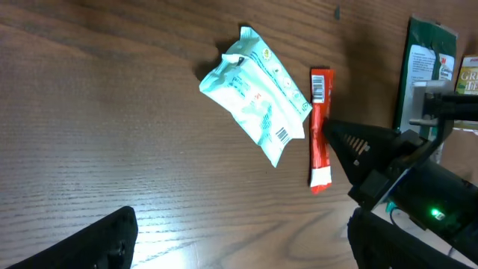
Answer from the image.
[request] With x increasing rightward in the image, would sorting the list [the package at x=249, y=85, the red packet at x=321, y=75] by ascending x leave it unchanged? Answer in JSON.
[reply] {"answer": "yes"}
[request] After rotating this photo by 360 degrees, is the red packet at x=321, y=75 to the right or left of the package? Answer in JSON.
[reply] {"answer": "right"}
